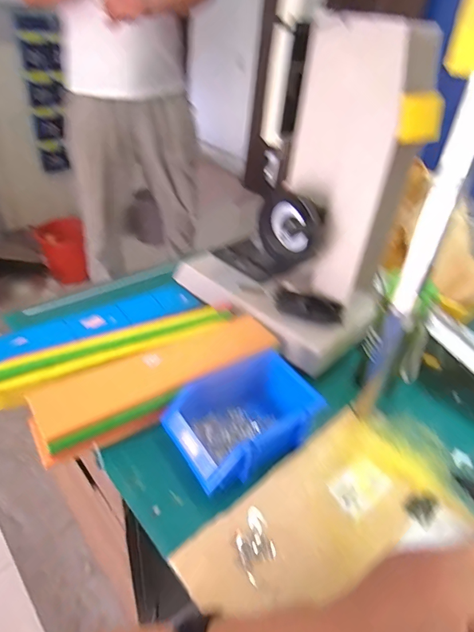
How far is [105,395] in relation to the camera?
575 millimetres

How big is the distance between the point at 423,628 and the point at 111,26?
138.7 cm

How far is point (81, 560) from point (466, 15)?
1330 millimetres

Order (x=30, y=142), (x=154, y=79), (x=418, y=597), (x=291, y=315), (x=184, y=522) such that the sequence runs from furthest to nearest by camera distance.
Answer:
1. (x=30, y=142)
2. (x=154, y=79)
3. (x=291, y=315)
4. (x=184, y=522)
5. (x=418, y=597)

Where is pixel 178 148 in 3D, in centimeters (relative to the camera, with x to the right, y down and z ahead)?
(-23.3, -67.1, 164.5)

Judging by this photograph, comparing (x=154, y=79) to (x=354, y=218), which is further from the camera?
(x=154, y=79)

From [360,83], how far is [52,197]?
2.27 metres

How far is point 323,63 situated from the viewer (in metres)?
0.58

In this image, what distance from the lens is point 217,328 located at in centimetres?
67.2

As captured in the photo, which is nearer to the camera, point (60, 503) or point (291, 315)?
point (291, 315)

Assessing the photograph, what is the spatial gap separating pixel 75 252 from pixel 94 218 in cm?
68.2

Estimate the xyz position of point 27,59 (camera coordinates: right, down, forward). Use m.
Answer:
(-1.066, -1.304, 2.103)

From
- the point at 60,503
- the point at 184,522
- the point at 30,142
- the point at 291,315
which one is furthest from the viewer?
the point at 30,142

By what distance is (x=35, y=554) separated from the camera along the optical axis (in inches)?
45.68

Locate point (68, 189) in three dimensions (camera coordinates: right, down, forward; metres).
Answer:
(-0.962, -0.725, 2.387)

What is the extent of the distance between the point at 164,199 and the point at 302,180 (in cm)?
131.1

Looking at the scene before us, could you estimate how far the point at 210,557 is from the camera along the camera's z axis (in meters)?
0.46

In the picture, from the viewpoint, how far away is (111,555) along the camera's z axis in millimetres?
1111

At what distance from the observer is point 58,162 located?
2.22 meters

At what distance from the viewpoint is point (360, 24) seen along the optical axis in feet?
1.72

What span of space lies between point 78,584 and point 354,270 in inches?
40.98

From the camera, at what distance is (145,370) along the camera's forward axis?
61.0cm

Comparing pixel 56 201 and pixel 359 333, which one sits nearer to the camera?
pixel 359 333
